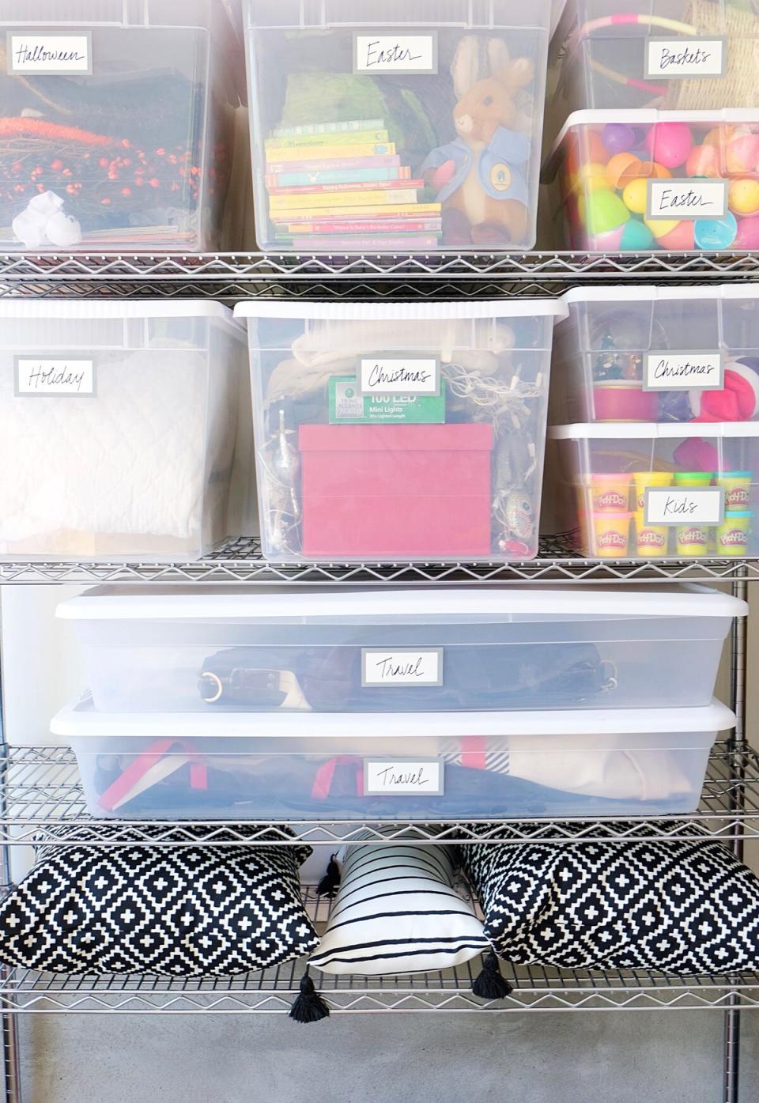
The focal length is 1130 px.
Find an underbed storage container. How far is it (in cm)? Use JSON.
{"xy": [399, 647], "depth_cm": 150.0}
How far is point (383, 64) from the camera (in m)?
1.373
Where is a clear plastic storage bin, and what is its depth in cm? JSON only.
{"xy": [393, 762], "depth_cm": 152.0}
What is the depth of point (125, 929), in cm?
148.6
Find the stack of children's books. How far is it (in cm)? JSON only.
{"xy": [345, 190], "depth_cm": 139.9}
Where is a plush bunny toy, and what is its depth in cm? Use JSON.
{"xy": [485, 150], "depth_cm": 139.9}
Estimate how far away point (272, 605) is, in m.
1.485
